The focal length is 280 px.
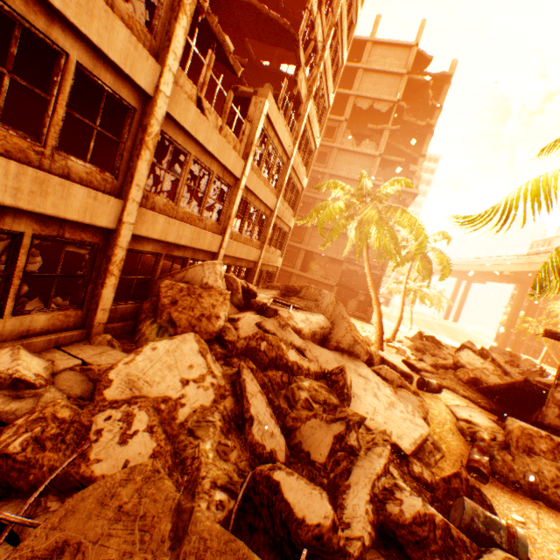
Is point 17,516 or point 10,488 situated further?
point 10,488

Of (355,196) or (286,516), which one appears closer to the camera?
(286,516)

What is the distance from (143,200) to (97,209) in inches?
54.5

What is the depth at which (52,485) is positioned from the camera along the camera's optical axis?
3141 millimetres

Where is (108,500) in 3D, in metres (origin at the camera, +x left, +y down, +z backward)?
(1.27, 1.63, -2.06)

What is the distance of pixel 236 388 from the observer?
478cm

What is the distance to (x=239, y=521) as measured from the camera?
317 cm

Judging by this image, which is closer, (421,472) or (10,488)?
(10,488)

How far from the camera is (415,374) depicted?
13211 mm

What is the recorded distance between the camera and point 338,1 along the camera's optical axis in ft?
49.4

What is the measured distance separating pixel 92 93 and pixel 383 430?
447 inches

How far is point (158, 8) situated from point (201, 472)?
8500mm

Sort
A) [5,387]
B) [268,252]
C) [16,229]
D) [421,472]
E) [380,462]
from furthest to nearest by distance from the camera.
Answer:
[268,252]
[421,472]
[16,229]
[5,387]
[380,462]

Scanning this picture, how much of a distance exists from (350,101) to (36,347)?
122ft

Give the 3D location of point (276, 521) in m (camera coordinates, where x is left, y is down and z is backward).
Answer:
(0.03, 2.47, -2.86)

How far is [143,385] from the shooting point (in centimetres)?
440

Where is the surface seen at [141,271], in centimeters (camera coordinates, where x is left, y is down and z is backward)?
(751, -45, -1516)

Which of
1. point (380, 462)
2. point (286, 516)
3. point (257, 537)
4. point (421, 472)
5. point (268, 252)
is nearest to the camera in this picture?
point (286, 516)

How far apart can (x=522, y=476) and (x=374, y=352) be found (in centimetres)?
505

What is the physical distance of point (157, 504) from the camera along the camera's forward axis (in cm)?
217

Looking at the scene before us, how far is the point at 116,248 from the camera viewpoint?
6398 mm

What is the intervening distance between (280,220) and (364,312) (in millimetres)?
26908

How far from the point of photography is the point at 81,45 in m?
4.66
